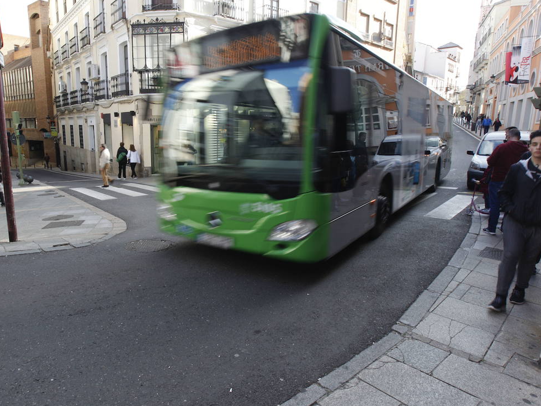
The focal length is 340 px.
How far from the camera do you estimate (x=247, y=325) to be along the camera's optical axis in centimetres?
337

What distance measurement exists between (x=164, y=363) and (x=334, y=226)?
2555 millimetres

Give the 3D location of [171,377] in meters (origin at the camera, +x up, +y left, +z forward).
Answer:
(-1.31, 0.76, 2.60)

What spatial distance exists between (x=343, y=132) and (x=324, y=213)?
1004 mm

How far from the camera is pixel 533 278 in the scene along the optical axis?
4.62 metres

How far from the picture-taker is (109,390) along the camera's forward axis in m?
2.41

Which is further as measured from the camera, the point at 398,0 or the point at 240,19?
the point at 398,0

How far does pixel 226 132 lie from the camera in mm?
4288

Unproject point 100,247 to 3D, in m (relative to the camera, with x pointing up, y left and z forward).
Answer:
(-0.75, 2.85, 5.53)

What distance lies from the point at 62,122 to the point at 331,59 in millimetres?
32999

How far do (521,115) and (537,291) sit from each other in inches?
1242

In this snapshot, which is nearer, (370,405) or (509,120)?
(370,405)

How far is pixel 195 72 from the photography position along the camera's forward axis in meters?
4.61

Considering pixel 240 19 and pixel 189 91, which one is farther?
pixel 240 19

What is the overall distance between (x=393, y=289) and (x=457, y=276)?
3.10 ft

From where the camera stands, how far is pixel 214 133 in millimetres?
4387

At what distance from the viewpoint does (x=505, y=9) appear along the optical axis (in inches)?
1791

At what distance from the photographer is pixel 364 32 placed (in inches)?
1008

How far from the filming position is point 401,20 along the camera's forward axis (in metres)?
28.9

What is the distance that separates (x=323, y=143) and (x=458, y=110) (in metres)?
89.7

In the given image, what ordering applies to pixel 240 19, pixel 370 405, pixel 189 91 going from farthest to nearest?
pixel 240 19 > pixel 189 91 > pixel 370 405

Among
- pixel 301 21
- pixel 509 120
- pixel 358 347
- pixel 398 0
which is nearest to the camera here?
pixel 358 347

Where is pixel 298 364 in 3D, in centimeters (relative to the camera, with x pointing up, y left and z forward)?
(-129, -21, 285)
